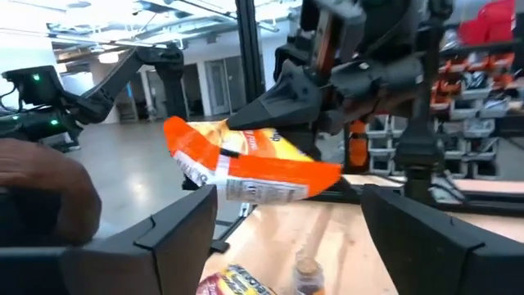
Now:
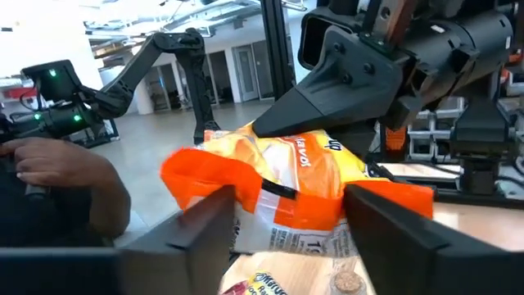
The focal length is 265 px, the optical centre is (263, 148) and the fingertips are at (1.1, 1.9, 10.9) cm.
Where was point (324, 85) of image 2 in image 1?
[277, 99]
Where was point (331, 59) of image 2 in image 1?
[284, 82]
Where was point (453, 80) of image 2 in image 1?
[373, 102]
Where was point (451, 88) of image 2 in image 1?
[374, 108]
